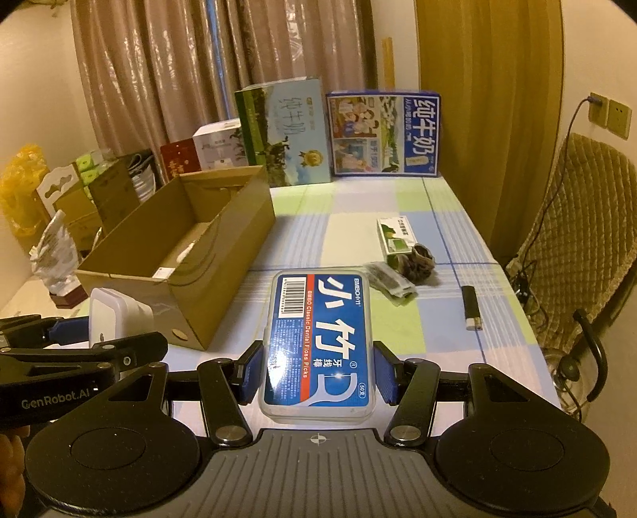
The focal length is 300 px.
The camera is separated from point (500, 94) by 0.624 metres.
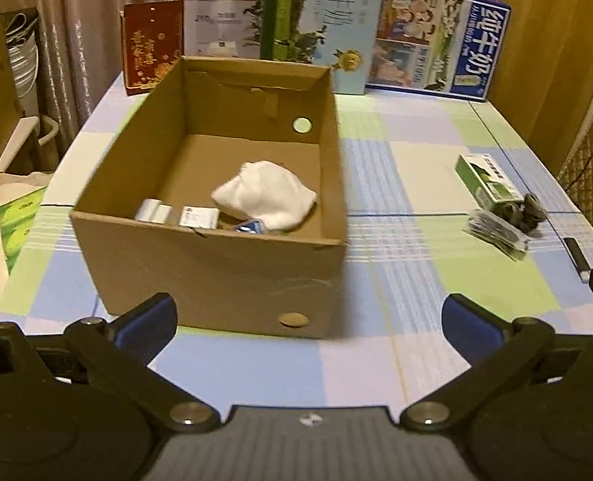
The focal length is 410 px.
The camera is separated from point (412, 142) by 0.638 metres.
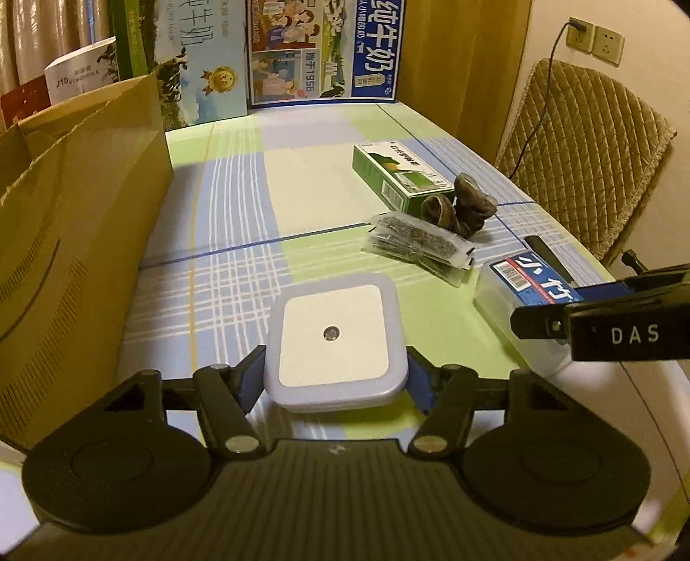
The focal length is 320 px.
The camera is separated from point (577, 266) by 0.262 metres.
